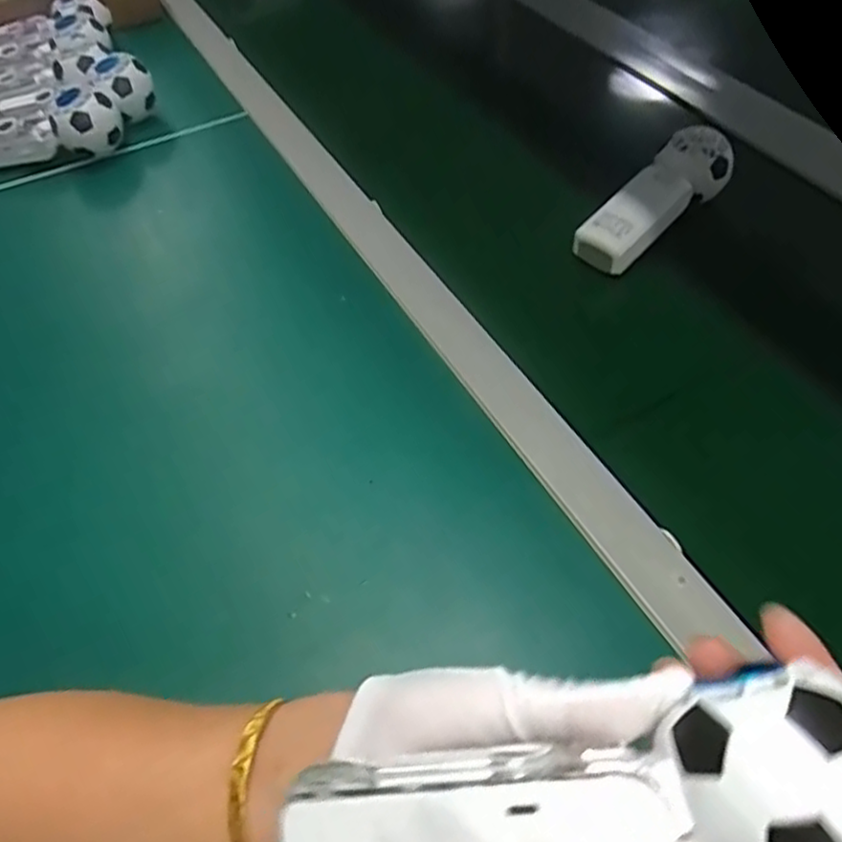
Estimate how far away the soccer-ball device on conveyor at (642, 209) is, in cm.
56.4
